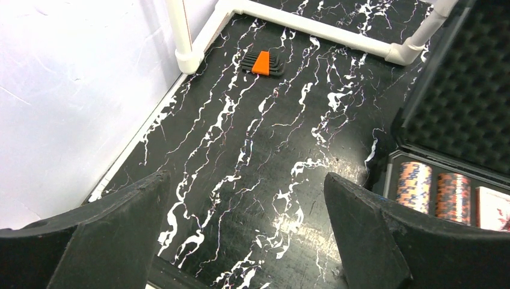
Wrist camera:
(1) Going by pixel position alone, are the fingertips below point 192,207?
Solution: No.
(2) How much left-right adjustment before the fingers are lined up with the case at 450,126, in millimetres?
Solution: 272 mm to the right.
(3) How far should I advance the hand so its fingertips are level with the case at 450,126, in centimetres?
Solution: Approximately 16.0 cm.
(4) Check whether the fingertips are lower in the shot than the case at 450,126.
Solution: Yes.
